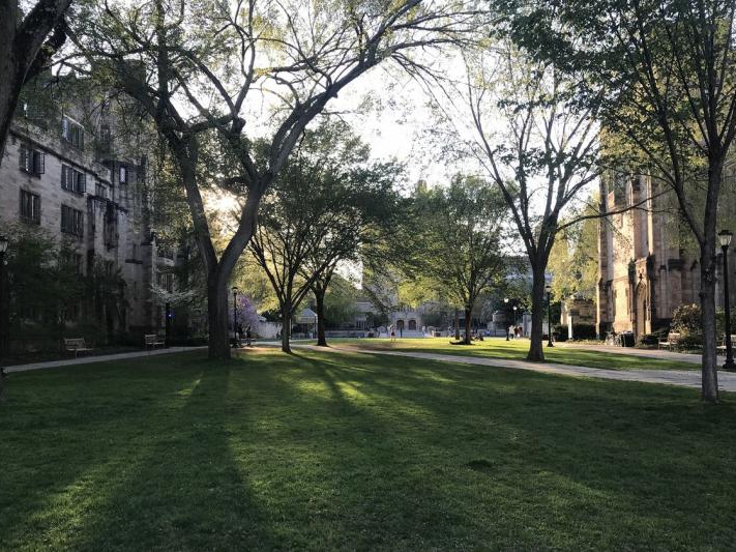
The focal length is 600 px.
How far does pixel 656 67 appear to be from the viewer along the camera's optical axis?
1108 centimetres

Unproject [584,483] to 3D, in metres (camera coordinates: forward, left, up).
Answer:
(5.51, -2.00, -1.92)

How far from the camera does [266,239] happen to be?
32.2 m

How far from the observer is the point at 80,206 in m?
38.2

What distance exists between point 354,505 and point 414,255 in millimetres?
24895

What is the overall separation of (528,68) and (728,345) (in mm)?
11192

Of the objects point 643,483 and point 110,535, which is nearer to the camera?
point 110,535

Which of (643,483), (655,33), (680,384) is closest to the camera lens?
(643,483)

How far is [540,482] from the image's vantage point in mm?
5528

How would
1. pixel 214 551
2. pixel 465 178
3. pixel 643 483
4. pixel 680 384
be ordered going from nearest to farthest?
pixel 214 551
pixel 643 483
pixel 680 384
pixel 465 178

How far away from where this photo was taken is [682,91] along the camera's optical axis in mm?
11271

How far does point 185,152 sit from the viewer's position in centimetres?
1917

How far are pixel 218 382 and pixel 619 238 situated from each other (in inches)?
937

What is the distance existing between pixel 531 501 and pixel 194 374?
13634 mm

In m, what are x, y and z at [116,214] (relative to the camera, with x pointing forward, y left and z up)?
(43.49, 18.24, 4.43)

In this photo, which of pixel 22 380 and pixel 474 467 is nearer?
pixel 474 467

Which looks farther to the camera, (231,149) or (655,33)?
(231,149)

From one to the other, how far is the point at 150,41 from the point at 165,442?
13.5m

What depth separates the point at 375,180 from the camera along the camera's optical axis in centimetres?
2840

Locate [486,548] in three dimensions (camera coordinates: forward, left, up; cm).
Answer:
(395, -78, -180)

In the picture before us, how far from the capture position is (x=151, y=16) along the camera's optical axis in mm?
16841

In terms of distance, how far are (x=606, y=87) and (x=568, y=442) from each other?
671 centimetres

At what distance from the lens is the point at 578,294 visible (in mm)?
56374
